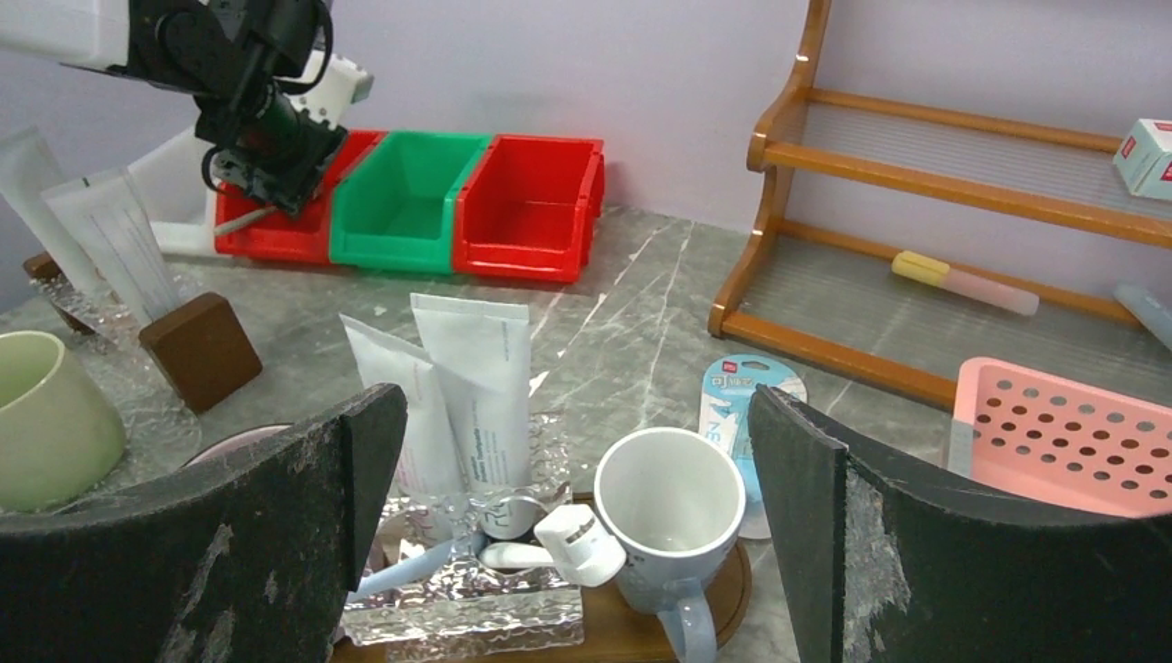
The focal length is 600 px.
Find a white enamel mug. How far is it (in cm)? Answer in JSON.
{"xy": [669, 486], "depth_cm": 31.4}
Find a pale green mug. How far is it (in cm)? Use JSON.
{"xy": [62, 434], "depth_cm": 37.3}
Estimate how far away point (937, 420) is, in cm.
44.2
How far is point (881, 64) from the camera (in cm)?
49.6
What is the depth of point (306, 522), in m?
0.101
